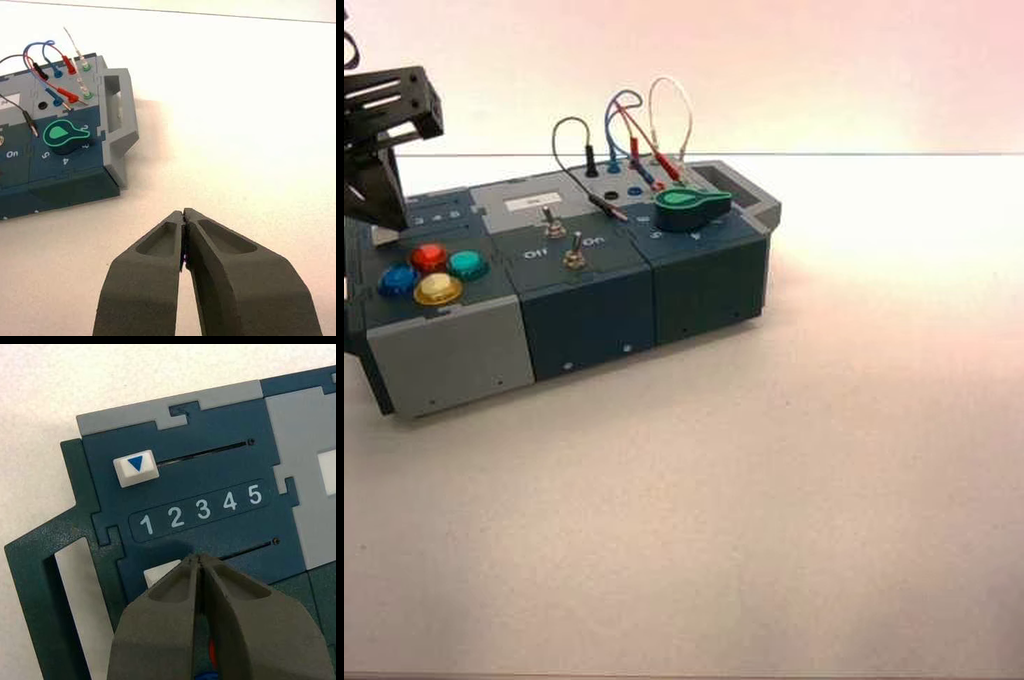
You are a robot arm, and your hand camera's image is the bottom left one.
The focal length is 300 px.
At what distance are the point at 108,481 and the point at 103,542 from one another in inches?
1.19

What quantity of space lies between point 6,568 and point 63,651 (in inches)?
4.17

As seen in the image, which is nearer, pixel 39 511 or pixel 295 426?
pixel 295 426

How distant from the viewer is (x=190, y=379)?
250 millimetres

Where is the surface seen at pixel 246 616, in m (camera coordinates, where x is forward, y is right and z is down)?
(0.078, 0.021, 0.027)

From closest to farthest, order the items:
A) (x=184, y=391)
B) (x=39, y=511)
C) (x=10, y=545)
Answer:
(x=10, y=545)
(x=39, y=511)
(x=184, y=391)

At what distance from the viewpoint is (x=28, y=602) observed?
0.145m

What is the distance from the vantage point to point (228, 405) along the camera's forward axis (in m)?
0.162

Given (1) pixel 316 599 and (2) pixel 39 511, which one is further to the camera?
(2) pixel 39 511

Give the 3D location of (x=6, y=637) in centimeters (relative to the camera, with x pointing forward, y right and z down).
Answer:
(22.4, -11.8, 9.2)

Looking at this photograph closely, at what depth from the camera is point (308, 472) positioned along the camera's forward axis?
6.71 inches

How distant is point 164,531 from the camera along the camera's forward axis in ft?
0.510

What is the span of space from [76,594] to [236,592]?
6.49 inches

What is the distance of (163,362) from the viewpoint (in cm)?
24.7

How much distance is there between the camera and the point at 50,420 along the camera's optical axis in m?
0.232

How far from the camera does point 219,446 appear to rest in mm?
161

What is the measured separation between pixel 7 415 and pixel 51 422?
32mm

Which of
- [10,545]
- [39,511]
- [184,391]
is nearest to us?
[10,545]

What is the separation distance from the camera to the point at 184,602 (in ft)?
0.285

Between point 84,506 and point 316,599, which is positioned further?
point 316,599

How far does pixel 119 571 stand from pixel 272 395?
0.414ft

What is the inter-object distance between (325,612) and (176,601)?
12.6 cm

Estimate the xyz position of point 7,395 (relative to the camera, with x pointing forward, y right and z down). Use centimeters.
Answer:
(22.7, -11.9, -8.7)
